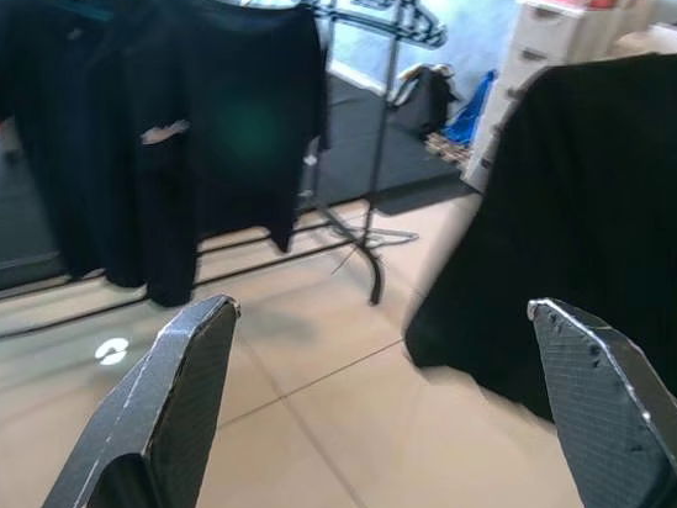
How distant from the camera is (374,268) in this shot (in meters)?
1.348

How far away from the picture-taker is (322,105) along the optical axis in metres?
0.915

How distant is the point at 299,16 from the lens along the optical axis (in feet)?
2.755

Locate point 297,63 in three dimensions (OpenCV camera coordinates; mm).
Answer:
(-71, -334, 866)

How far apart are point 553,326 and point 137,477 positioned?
80 mm

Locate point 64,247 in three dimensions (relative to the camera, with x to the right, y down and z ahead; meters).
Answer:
(-0.508, -0.013, 0.936)

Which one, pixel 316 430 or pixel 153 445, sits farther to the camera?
pixel 316 430

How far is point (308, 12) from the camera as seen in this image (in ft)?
2.764

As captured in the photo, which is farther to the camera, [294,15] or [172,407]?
[294,15]

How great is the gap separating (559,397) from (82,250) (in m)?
0.989

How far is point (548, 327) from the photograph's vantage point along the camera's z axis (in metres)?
0.103

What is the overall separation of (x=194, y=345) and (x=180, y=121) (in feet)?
2.612

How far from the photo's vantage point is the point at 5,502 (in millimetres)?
857

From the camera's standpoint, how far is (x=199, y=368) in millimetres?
84

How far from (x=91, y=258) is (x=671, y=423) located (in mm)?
1028

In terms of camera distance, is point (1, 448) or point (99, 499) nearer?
point (99, 499)

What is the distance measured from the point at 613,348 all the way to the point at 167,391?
71 mm

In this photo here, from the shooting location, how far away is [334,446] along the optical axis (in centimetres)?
97.1

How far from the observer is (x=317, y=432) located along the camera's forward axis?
99.2cm

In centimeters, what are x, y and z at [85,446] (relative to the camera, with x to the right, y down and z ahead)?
(-3.5, 2.7, 7.1)

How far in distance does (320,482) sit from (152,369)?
3.041ft
